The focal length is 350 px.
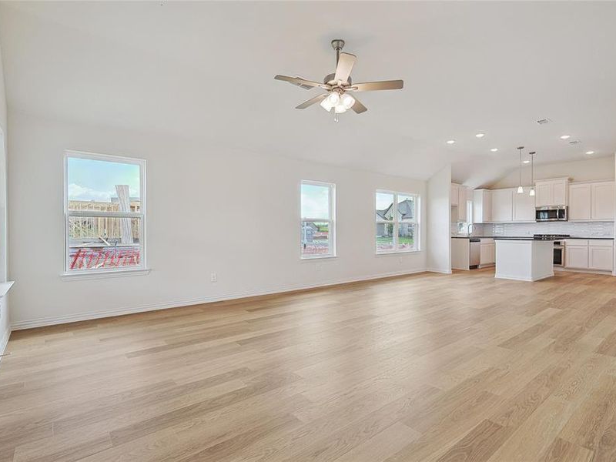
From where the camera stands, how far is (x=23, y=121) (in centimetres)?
408

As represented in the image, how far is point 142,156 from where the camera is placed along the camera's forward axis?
4.85 m

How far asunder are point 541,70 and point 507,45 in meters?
0.85

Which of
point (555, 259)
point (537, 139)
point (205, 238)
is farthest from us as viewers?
point (555, 259)

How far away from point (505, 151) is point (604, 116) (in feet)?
7.72

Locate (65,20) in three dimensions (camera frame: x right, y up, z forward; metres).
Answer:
(-2.06, 1.79, 2.99)

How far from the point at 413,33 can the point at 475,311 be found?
11.6 ft

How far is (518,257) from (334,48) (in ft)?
21.1

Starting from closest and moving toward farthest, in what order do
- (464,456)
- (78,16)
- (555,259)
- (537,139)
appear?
(464,456), (78,16), (537,139), (555,259)

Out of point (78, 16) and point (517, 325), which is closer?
point (78, 16)

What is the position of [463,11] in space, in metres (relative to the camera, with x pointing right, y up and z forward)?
(1.27, 1.80, 2.79)

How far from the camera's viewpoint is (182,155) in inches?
204

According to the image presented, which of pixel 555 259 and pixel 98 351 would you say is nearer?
pixel 98 351

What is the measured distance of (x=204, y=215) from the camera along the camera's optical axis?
536 centimetres

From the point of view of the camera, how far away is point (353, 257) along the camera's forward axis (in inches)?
294

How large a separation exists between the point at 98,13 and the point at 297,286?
4872 millimetres

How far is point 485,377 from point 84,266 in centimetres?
471

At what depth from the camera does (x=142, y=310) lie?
486 cm

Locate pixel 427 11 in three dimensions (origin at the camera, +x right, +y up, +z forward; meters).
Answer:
(0.98, 1.79, 2.79)

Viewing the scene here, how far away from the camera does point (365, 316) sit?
14.7ft

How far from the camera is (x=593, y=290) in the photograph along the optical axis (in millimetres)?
6043

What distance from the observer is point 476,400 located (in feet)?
7.45

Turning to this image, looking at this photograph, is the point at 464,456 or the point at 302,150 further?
the point at 302,150
